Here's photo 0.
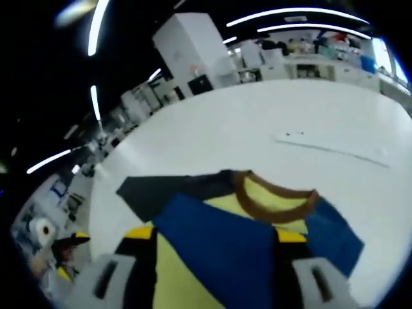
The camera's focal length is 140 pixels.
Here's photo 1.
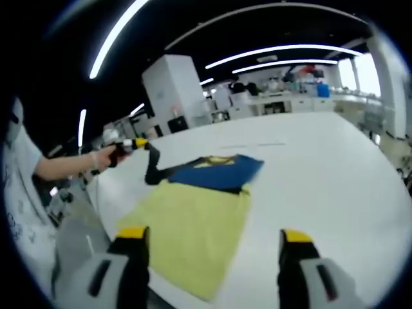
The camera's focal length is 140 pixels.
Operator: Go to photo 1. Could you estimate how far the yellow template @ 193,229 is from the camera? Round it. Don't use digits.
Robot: twenty-six centimetres
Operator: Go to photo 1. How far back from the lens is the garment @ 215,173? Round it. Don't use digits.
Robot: forty-three centimetres
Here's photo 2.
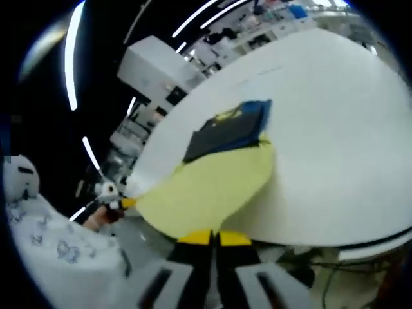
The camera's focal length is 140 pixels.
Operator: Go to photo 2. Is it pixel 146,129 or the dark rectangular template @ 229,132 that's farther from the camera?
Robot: pixel 146,129
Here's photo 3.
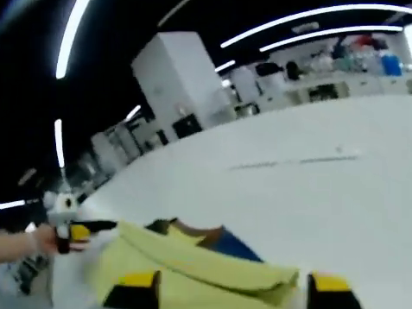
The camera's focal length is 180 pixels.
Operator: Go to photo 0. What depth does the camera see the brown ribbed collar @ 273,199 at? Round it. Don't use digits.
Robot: eighteen centimetres
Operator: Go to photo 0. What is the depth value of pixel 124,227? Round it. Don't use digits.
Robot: twenty-seven centimetres
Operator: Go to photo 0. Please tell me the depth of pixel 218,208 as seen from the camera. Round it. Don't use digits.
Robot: twenty-one centimetres
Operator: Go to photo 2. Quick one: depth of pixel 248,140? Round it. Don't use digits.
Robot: twenty-nine centimetres
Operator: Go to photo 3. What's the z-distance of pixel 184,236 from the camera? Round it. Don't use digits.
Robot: twenty-five centimetres
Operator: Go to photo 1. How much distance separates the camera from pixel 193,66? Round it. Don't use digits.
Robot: two hundred ninety centimetres
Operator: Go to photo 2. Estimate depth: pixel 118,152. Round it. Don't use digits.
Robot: five hundred seven centimetres
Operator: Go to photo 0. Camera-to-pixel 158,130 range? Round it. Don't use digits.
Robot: seventy-seven centimetres
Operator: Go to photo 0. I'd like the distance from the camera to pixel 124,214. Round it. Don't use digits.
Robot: thirty-one centimetres
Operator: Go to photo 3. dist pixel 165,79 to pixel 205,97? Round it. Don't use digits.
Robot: seventy-four centimetres
